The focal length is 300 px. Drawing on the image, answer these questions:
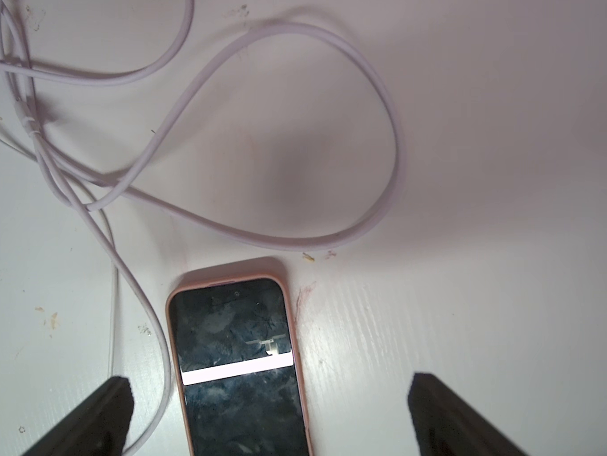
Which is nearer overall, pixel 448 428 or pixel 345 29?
pixel 448 428

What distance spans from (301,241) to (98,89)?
153mm

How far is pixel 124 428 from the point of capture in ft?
0.291

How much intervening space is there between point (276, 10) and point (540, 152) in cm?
17.0

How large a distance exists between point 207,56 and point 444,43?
138 millimetres

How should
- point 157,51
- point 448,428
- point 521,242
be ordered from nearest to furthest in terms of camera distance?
point 448,428, point 157,51, point 521,242

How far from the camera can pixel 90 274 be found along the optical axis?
17.5 cm

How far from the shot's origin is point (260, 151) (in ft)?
0.586

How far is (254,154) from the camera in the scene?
0.178 meters

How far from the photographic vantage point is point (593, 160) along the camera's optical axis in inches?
7.52

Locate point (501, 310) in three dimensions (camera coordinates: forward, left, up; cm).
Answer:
(19.3, -11.4, -4.5)

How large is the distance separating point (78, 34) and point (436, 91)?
218mm

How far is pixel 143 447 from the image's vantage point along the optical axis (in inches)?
7.28

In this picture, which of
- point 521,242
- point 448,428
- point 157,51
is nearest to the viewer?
point 448,428

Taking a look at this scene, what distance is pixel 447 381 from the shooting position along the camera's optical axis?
193mm

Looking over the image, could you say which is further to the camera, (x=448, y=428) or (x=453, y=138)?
(x=453, y=138)

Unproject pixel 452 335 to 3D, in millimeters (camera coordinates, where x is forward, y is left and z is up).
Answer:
(192, -87, -59)

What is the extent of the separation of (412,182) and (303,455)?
165 millimetres

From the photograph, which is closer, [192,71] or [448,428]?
[448,428]

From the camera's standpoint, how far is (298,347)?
0.188m

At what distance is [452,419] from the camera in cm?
8.0

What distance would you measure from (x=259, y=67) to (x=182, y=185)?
8.1cm

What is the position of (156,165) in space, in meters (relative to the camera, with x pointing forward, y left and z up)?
(0.175, 0.091, 0.036)
